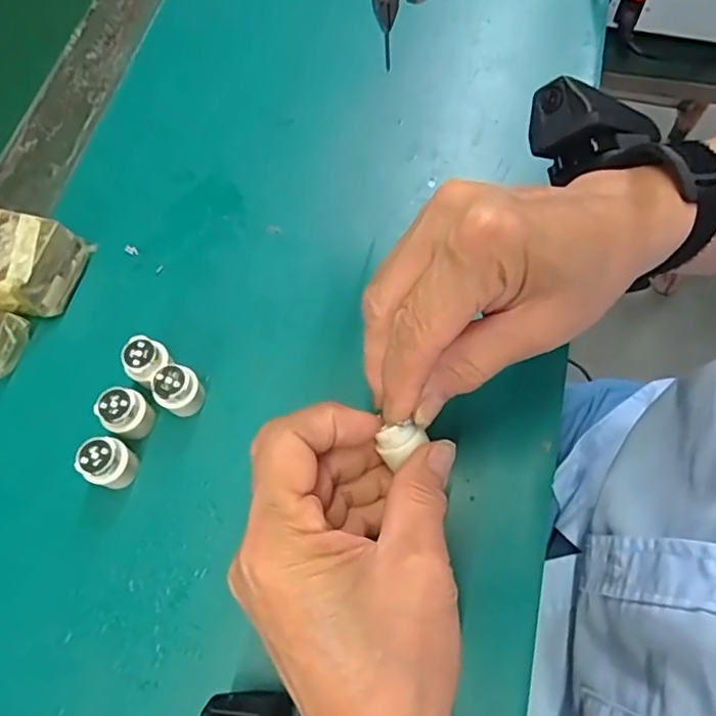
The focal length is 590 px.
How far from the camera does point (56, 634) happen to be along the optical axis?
26.4 centimetres

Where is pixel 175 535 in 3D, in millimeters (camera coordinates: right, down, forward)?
(-85, 82, 277)

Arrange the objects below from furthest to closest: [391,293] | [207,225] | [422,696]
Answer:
[207,225]
[391,293]
[422,696]

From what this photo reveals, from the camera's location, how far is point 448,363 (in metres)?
0.227

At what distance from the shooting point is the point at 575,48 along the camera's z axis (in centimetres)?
38.3

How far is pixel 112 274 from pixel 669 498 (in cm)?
31.6

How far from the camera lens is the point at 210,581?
0.882 ft

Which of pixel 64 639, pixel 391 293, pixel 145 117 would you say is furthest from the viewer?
pixel 145 117

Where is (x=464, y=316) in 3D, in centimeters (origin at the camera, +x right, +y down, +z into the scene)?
(3.6, -1.4, 20.3)

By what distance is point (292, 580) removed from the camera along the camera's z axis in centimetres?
18.6

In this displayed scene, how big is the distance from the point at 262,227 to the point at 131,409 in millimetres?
130

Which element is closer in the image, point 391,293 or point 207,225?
point 391,293

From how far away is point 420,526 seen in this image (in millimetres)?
210

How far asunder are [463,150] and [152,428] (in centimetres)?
23.8

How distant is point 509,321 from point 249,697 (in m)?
0.171

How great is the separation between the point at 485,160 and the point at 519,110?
4.0cm

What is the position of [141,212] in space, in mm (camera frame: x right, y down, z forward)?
(-128, -86, 352)

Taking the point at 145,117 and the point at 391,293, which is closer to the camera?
the point at 391,293

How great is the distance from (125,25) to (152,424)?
0.302 m

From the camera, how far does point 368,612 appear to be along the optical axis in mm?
185

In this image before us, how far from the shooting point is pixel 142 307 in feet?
1.077

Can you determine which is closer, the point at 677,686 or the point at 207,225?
the point at 677,686

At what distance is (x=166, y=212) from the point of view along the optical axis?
0.354 metres
